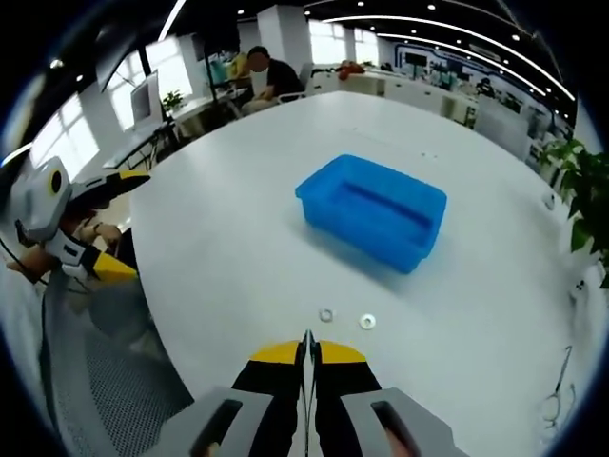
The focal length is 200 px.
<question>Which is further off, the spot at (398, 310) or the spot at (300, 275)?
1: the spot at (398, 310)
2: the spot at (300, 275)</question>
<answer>2</answer>
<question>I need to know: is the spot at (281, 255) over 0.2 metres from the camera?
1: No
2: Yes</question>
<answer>2</answer>
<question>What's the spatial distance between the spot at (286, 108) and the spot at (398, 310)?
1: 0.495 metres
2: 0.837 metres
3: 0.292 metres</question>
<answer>2</answer>
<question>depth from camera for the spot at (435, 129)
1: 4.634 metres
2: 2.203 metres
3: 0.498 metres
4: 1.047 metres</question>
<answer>3</answer>
